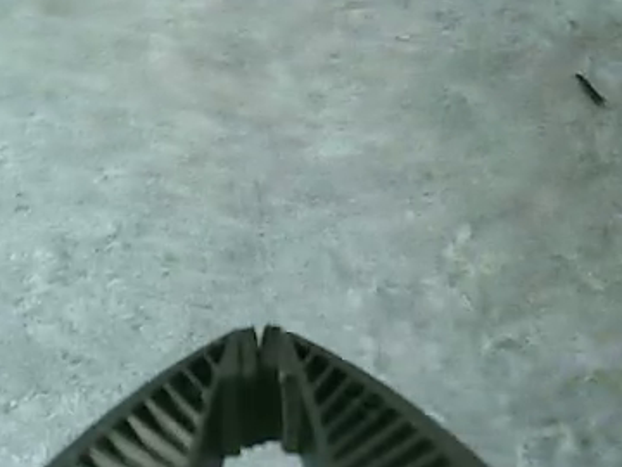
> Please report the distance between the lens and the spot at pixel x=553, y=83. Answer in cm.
Its depth is about 25.6cm.
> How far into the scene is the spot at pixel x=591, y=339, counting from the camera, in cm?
Looks like 25.8cm.
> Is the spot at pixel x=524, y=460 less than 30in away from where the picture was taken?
yes
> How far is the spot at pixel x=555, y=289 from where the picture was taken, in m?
The depth is 0.257m.
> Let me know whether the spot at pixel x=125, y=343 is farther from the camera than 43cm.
no
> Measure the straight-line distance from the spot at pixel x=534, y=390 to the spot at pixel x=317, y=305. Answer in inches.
About 3.0in.
